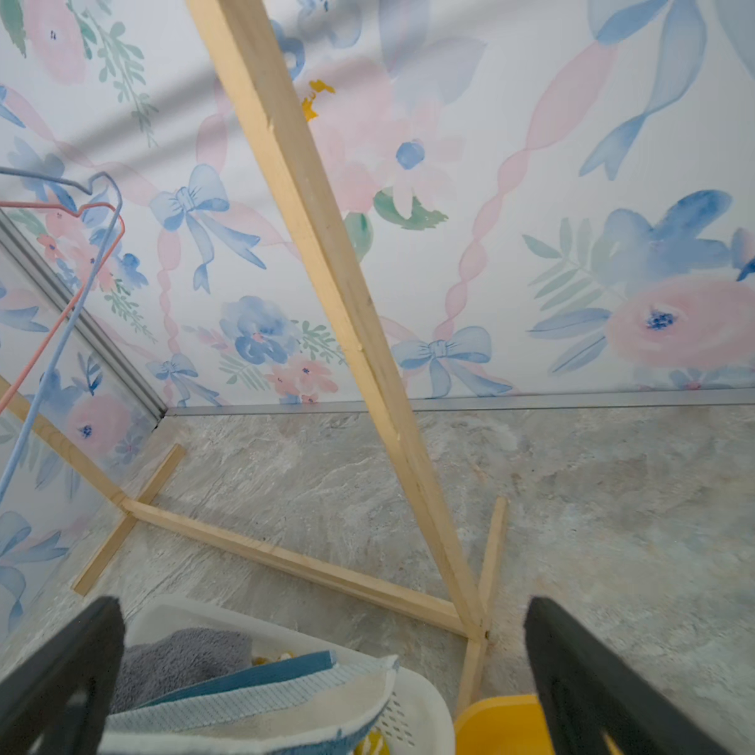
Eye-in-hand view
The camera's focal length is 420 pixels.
From where this photo was taken, how far away is the grey towel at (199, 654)? Tell me briefly.
It's 333 mm away.

Is the grey towel left or right of the gripper, and by how much? Tell me briefly.
Something like 105 mm to the left.

